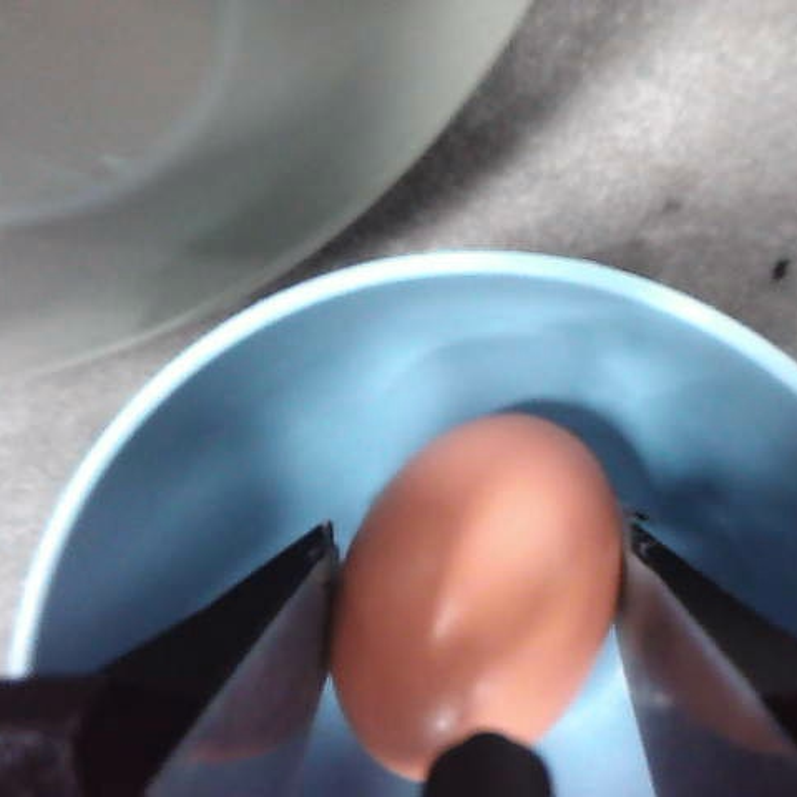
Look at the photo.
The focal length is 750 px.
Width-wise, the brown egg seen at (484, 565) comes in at 4.0 cm.
